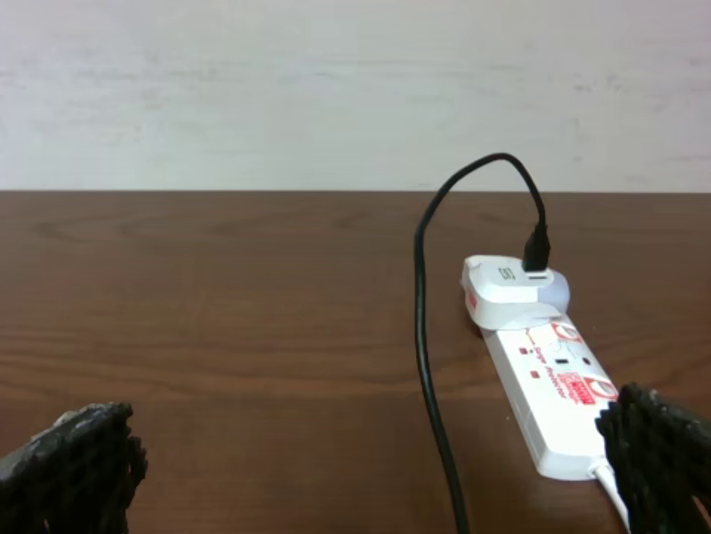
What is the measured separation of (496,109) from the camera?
574 mm

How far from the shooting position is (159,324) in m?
0.384

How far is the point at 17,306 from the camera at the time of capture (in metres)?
0.403

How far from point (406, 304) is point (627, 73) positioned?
15.86 inches

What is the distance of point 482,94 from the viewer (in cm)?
56.4

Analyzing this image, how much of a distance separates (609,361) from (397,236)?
237 millimetres

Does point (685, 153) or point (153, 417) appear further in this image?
point (685, 153)

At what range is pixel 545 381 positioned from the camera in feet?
0.986

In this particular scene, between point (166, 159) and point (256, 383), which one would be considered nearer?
point (256, 383)

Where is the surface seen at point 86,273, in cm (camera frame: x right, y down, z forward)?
(-25.1, 0.6, 44.6)

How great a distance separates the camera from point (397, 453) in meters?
0.283

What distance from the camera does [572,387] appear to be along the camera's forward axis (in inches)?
11.65

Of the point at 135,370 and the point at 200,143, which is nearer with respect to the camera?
the point at 135,370

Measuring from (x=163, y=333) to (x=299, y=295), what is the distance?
114 millimetres

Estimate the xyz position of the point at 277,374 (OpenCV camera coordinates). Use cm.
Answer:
(-5.5, 7.5, 33.8)

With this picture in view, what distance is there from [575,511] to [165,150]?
55.8 centimetres

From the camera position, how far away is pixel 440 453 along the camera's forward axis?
0.283 m

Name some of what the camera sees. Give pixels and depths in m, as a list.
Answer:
- white adapter (508,285): 0.335 m
